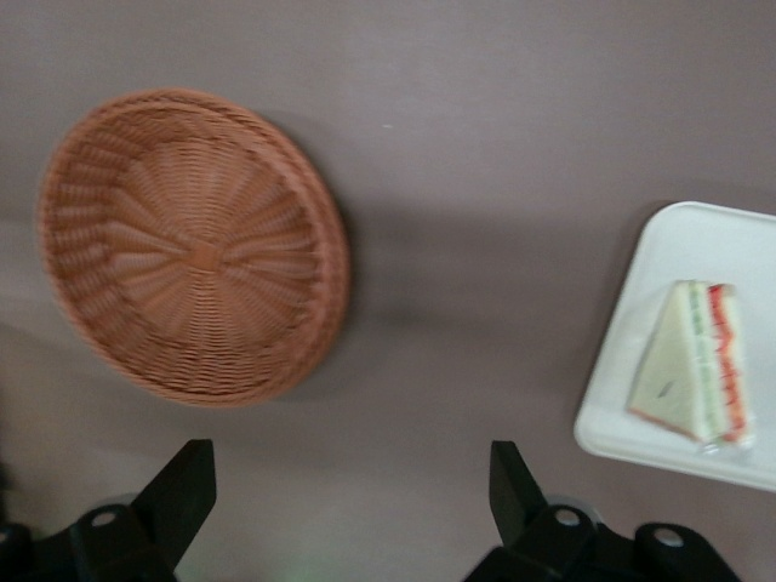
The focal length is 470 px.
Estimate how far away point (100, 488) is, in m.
0.594
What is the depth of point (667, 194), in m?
0.412
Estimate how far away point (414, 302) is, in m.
0.468
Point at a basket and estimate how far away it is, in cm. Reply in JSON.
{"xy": [195, 249], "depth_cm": 46.4}
